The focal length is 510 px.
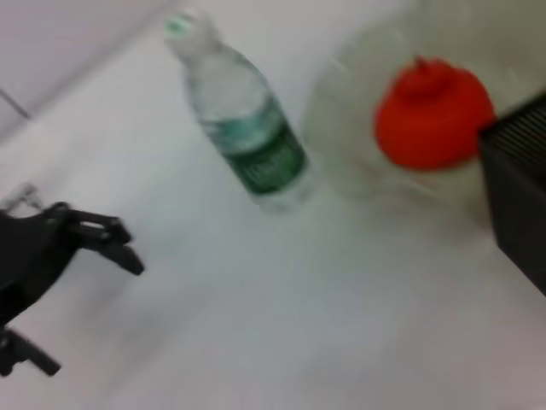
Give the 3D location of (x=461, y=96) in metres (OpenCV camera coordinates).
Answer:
(0.128, -0.077, 0.365)

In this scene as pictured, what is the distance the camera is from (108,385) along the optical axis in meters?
0.406

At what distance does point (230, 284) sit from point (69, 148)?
1.216 feet

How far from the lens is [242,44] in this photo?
65.2 cm

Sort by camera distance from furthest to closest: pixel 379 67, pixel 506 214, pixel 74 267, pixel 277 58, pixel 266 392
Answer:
pixel 277 58
pixel 74 267
pixel 379 67
pixel 266 392
pixel 506 214

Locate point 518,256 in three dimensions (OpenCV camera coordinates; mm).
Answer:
(143, 30, 312)

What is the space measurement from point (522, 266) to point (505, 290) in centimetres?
1.8

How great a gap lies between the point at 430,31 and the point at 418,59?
83 millimetres

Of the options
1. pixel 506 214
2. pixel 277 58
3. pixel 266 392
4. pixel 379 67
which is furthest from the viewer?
pixel 277 58

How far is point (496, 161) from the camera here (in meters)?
0.257

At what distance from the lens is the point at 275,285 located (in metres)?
0.395

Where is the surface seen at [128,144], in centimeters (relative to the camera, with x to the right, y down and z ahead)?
(-17.8, -7.3, 61.5)

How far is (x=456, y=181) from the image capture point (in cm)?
37.9

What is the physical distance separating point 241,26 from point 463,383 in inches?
21.16

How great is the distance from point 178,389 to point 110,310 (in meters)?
0.116

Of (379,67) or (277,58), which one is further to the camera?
(277,58)

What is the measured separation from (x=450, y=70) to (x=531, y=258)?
148mm

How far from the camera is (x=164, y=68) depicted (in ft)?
2.295

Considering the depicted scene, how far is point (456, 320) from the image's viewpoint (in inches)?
12.63

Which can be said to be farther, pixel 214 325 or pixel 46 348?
pixel 46 348

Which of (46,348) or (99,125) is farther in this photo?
(99,125)

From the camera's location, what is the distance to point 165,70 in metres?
0.697

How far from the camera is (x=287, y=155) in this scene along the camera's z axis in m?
0.397
